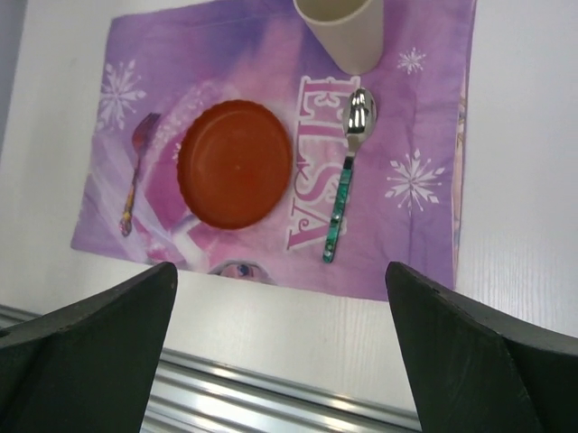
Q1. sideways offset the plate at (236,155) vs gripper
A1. Maybe 0.068 metres to the left.

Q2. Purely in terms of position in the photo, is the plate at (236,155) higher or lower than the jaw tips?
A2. In the photo, the plate at (236,155) appears higher than the jaw tips.

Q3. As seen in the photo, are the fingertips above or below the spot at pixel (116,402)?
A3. In the photo, the fingertips are above the spot at pixel (116,402).

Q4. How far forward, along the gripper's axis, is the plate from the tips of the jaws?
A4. Still 0.302 metres.

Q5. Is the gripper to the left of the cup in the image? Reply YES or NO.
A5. YES

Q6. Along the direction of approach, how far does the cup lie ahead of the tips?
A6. Looks like 0.278 metres.

